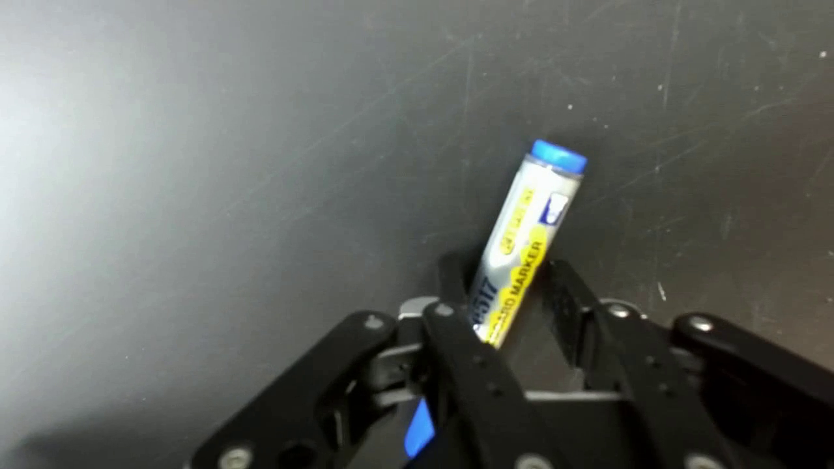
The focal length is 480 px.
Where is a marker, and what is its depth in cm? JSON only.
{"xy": [520, 228], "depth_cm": 15.5}
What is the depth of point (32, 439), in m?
0.190
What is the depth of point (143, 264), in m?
0.167
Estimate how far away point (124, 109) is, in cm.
14.9
